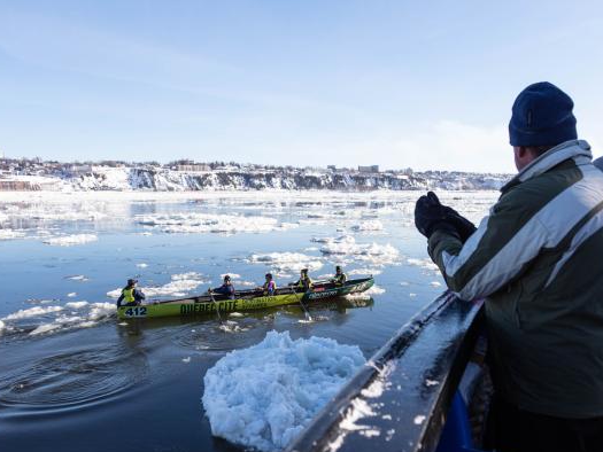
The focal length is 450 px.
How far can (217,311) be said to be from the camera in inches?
632

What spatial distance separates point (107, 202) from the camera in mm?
73634

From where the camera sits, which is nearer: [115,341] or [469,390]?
[469,390]

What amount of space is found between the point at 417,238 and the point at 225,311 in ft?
73.4

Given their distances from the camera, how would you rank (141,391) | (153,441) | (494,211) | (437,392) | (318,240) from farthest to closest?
(318,240) > (141,391) > (153,441) > (494,211) > (437,392)

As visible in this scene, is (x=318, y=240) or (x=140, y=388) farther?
(x=318, y=240)

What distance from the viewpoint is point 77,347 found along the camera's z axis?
42.2ft

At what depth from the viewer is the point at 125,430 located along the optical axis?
8.71 meters

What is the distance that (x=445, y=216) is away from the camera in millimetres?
2362

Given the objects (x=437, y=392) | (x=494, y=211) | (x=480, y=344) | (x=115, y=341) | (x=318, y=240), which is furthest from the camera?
(x=318, y=240)

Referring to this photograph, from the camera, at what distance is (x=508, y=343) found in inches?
73.7

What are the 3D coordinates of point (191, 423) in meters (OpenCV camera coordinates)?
(-2.17, 3.90, 8.86)

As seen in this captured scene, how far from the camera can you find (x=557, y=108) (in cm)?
193

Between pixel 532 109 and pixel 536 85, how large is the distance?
0.57ft

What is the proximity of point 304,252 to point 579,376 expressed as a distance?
2601 centimetres

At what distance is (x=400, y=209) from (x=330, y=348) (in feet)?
193

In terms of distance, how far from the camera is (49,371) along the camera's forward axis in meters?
11.3

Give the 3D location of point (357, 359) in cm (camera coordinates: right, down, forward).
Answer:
(124, 295, 997)

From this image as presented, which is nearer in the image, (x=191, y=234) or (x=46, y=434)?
(x=46, y=434)

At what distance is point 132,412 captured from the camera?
945 cm

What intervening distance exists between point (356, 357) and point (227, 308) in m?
7.32

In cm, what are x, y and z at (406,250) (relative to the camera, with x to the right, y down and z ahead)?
(673, 159, 2912)

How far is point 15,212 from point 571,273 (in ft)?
194
